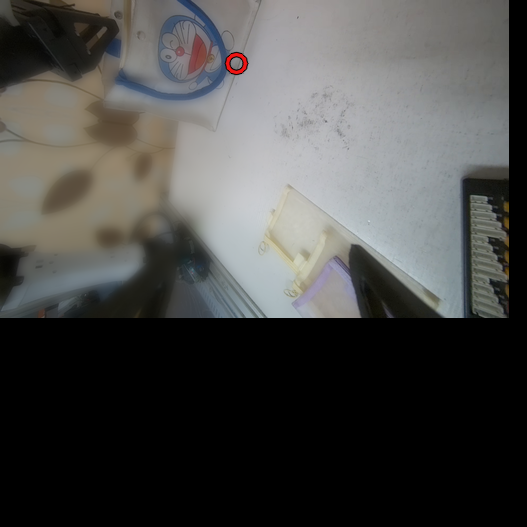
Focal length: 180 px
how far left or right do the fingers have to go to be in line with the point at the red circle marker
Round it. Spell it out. left six centimetres
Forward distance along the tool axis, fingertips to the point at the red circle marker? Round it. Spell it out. forty-three centimetres
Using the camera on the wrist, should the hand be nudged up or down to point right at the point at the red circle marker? up
